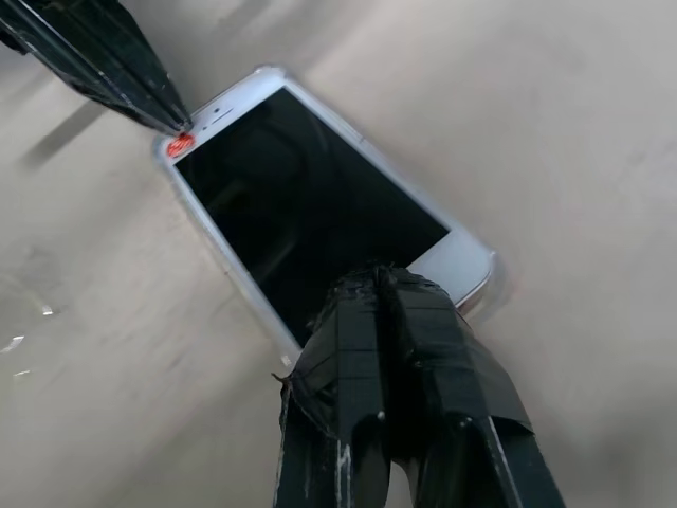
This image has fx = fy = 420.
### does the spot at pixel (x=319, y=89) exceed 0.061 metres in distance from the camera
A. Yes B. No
A

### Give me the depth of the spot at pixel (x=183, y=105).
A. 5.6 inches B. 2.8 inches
A

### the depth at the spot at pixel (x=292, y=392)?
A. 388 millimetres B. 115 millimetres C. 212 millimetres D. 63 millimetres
D

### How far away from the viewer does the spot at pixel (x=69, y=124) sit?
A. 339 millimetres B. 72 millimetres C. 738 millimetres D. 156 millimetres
D

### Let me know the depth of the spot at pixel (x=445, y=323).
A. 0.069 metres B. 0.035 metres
A

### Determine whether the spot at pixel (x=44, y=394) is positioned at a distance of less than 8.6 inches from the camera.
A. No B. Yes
B

